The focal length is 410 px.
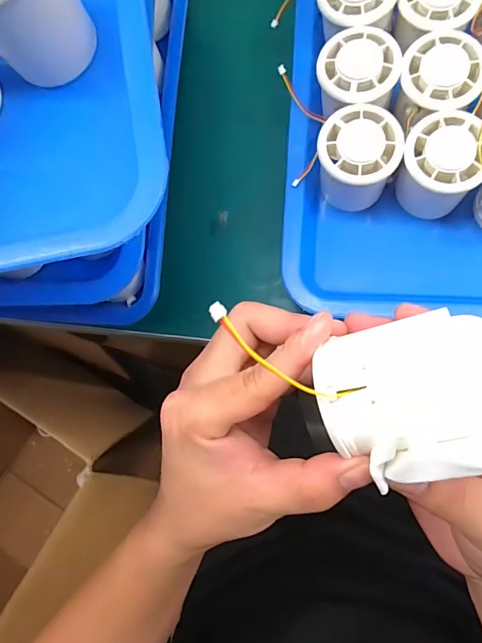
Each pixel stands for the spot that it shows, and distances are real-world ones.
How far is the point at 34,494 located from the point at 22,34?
1.177 m

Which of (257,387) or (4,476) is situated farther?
(4,476)

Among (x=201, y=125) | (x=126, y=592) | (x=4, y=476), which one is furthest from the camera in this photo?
(x=4, y=476)

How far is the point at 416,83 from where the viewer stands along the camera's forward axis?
279mm

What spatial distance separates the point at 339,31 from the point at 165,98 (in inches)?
5.66

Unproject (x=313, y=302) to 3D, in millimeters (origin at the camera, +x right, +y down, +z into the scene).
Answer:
(53, -13, 297)

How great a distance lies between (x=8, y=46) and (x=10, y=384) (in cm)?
70.1

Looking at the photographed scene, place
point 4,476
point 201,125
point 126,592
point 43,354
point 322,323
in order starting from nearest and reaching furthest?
point 322,323 < point 126,592 < point 201,125 < point 43,354 < point 4,476

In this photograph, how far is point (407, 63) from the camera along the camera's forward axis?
282 mm

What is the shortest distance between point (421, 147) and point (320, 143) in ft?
0.223

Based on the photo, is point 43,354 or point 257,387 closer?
point 257,387

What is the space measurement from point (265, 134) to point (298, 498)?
0.306 m

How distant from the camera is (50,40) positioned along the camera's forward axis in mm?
224

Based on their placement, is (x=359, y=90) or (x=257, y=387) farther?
(x=359, y=90)

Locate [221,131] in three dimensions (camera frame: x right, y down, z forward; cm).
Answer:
(-1.5, -16.0, 35.5)

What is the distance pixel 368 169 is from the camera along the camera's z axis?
280mm

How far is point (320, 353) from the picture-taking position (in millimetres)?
172

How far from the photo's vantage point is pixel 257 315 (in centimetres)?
20.1

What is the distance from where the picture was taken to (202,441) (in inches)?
7.31

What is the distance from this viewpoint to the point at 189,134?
13.58 inches

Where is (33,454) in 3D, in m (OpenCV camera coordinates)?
(-0.537, 0.350, 1.117)

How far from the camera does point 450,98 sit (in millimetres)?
275
